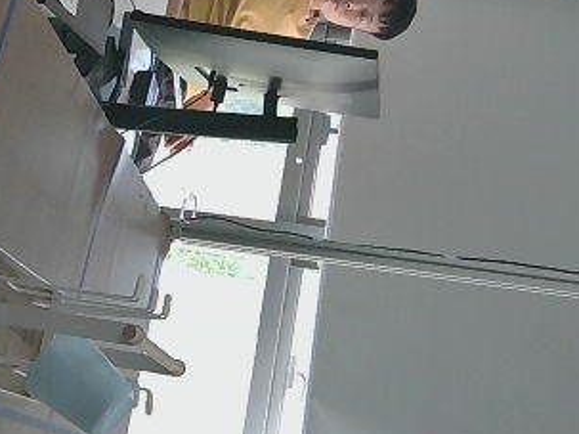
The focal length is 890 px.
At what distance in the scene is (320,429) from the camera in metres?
2.639

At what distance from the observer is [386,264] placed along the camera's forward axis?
5.021 feet

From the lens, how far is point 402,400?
2.636m

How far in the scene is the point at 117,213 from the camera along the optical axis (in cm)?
127.3

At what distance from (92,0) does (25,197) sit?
1.133ft

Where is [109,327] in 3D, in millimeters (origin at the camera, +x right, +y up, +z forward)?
(-163, -101, 803)

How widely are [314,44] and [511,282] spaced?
2.000 feet

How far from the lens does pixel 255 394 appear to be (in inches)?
109.86

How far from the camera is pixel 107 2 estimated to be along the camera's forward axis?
1.223m

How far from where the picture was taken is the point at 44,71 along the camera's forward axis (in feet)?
3.076

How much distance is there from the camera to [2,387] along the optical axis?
940mm

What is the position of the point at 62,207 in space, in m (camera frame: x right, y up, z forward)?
(-0.272, 0.011, 1.046)

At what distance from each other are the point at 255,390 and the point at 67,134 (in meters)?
1.876

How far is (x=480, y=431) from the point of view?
8.523 feet

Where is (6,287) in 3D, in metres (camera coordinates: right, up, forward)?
(-0.296, -0.076, 0.911)
